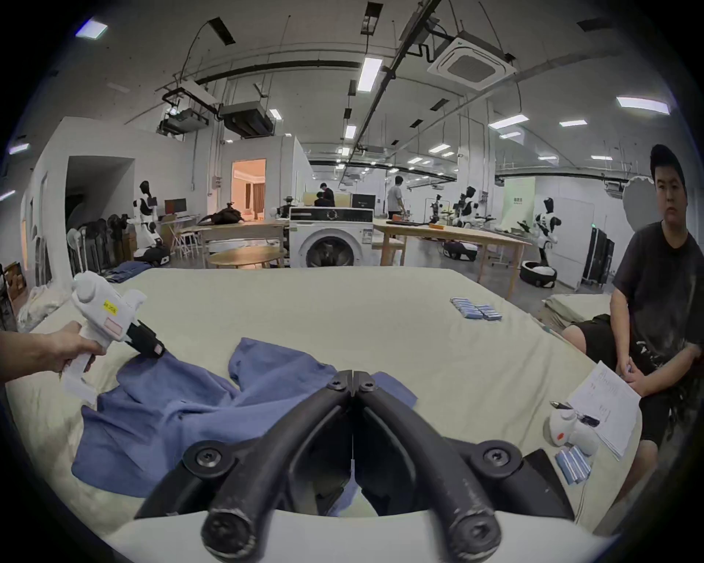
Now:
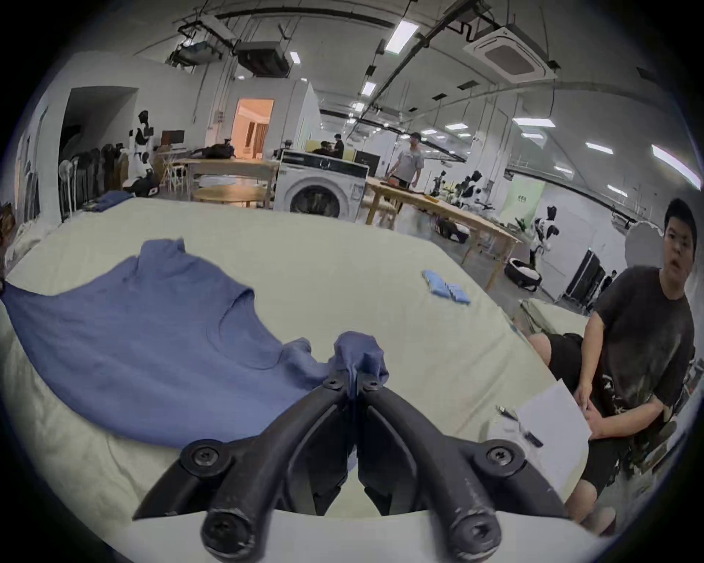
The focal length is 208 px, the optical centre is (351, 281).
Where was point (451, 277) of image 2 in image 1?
[478, 298]
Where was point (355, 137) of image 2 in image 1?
[346, 181]
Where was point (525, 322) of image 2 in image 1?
[553, 320]
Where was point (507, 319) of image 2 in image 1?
[538, 323]
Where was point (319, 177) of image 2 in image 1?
[329, 228]
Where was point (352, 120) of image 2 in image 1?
[341, 165]
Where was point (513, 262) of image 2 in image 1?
[526, 265]
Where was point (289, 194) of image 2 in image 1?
[303, 249]
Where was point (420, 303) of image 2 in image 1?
[457, 330]
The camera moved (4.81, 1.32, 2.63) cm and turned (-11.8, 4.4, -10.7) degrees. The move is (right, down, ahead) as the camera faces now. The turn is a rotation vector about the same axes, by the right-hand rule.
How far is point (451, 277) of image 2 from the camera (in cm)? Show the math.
Match in image 1: (478, 298)
Lens distortion: too large to triangulate
Depth ~ 70.5 cm
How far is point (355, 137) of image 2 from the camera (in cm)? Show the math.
Match in image 1: (346, 181)
Lens distortion: too large to triangulate
Depth ~ 655.5 cm
